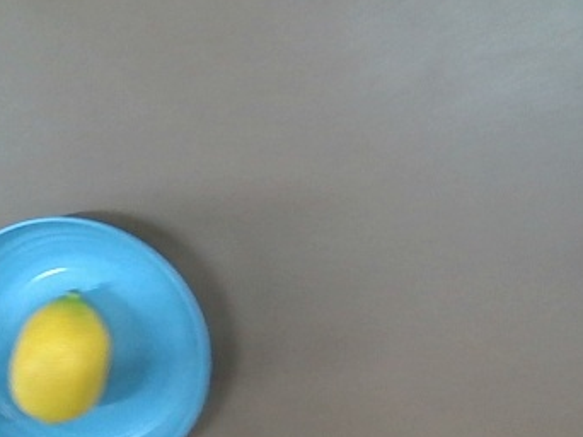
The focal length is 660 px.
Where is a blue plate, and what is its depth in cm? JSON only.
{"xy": [150, 313], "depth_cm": 47.2}
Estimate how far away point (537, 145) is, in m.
0.448
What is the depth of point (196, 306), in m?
0.481
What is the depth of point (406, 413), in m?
0.493
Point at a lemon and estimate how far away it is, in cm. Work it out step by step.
Position in the image: (58, 357)
Edges: (34, 313), (84, 412)
Size in the image = √((84 - 34)² + (412 - 313)²) = 111 px
Real size ≈ 7.5 cm
Depth = focal length · real size / size in the image = 660 · 7.5 / 111 = 44.6 cm
